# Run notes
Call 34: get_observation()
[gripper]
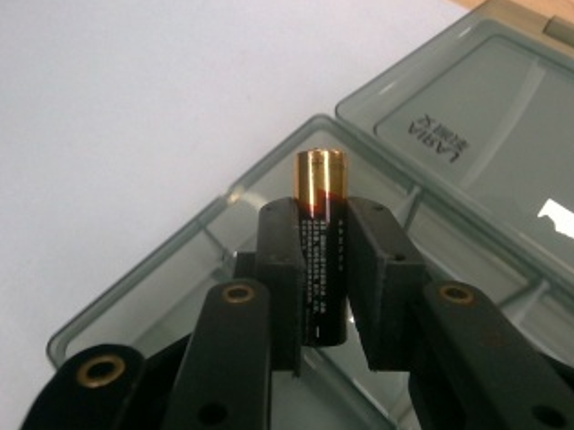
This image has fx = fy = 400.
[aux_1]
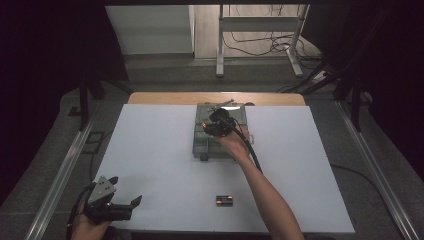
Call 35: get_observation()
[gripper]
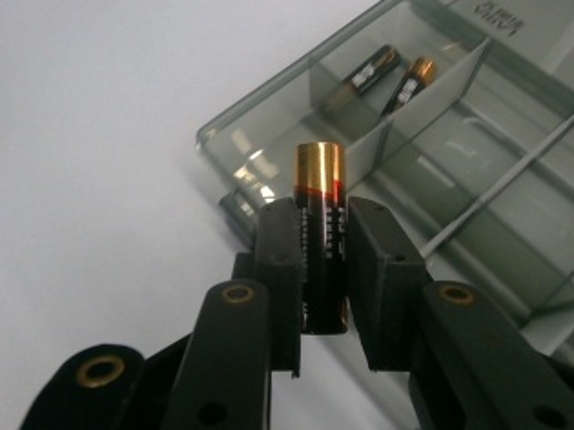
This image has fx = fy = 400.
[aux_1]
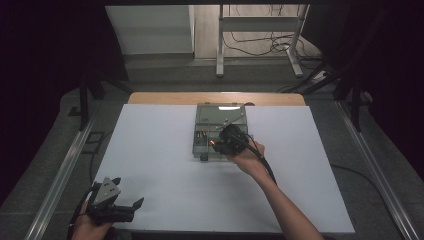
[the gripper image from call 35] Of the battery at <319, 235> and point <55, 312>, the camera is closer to the battery at <319, 235>.
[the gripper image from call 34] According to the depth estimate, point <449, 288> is 7.1 cm from the camera.
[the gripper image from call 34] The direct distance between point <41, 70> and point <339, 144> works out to 20.2 cm.
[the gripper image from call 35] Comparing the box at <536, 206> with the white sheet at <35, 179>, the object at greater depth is the white sheet.
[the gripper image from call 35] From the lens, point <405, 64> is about 22.0 cm away.
